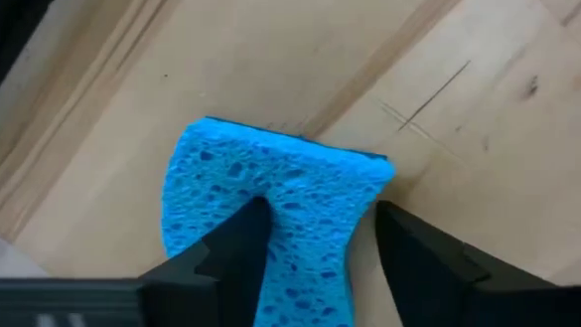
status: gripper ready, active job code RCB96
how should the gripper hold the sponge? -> pinch it gently from both sides, since it's soft and squishes easily.
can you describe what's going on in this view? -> a black gripper is reaching in from the bottom of the view, with a porous sponge at its fingers. underneath is a light wooden surface with visible grain and a few dark marks.
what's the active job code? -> RCB96
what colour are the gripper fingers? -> black
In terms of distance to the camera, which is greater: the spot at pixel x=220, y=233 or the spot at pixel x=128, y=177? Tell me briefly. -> It would be the spot at pixel x=128, y=177.
